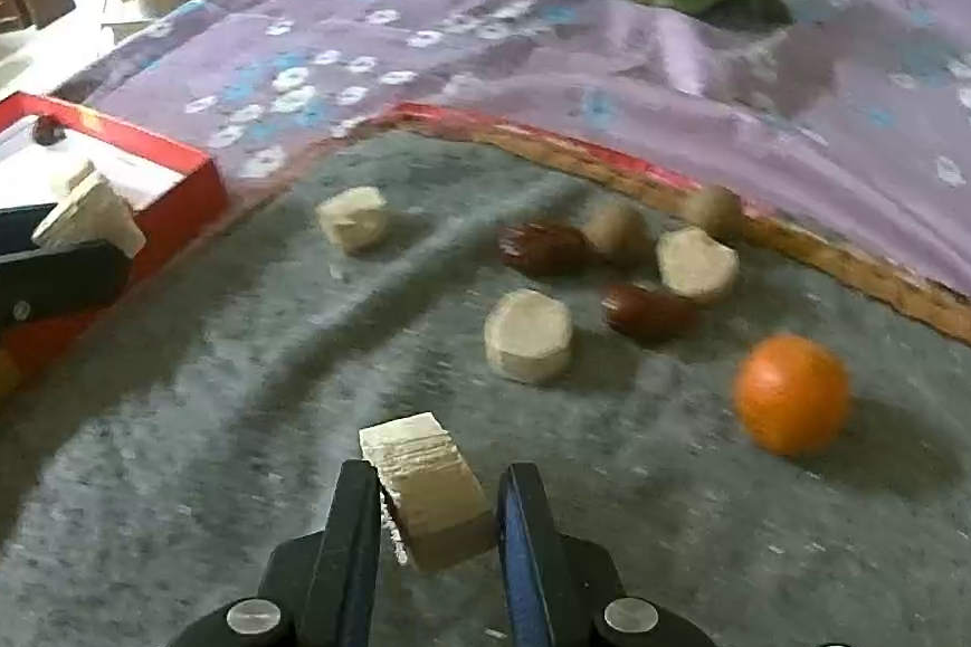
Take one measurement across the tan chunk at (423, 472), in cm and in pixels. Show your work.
Physical size ≈ 2.8 cm
Endpoints: (400, 417), (461, 560)
Size in pixels = √((461 - 400)² + (560 - 417)²) = 155 px
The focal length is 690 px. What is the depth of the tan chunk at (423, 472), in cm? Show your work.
Depth = focal length × physical size / size in pixels = 690 × 2.8 / 155 = 12.5 cm
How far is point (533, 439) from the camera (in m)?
0.20
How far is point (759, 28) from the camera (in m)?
0.36
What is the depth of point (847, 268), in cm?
21.7
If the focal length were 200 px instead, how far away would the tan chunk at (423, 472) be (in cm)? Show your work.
Depth = focal length × physical size / size in pixels = 200 × 2.8 / 155 = 3.6 cm
